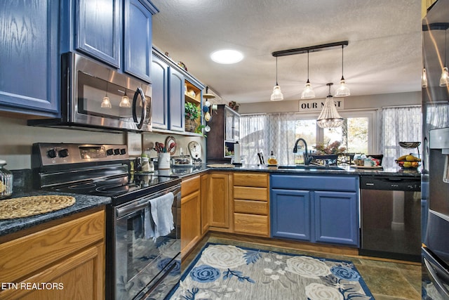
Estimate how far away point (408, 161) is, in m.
2.268
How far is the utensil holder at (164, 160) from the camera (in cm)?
232.2
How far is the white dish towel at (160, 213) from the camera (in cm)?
142.3
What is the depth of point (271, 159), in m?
2.955
